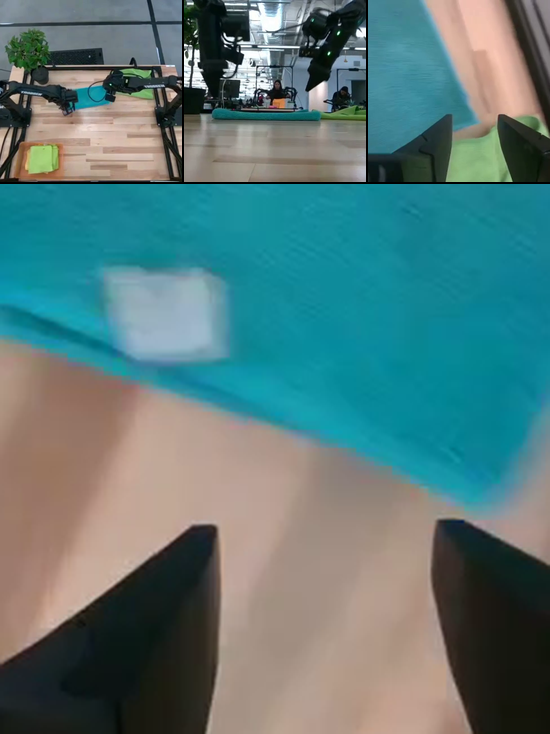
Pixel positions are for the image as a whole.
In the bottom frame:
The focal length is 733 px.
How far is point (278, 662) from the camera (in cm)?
18.1
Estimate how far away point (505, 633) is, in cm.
8.0
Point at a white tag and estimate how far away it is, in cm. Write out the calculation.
Pixel: (165, 313)
Opposite edges: (107, 315), (228, 315)
Apparent span = 228 - 107 = 121 px
True span: about 2.8 cm
Depth = focal length * true span / apparent span = 733 * 2.8 / 121 = 17.0 cm
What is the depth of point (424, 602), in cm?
17.0
